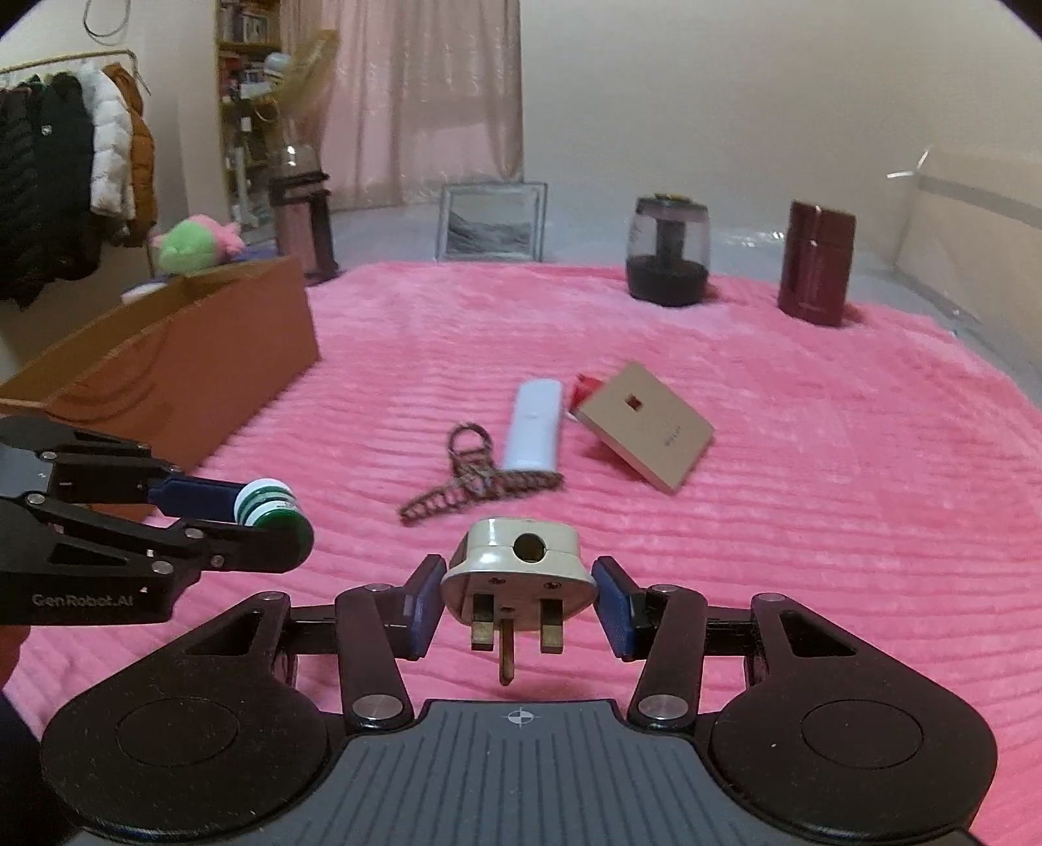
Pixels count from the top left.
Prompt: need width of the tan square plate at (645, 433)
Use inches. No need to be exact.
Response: 3 in

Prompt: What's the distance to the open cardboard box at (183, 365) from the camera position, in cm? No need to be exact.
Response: 33 cm

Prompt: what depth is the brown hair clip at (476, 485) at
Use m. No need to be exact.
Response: 0.32 m

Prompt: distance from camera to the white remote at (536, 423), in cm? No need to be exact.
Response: 37 cm

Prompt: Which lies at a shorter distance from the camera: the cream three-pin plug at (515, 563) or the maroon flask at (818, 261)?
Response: the cream three-pin plug

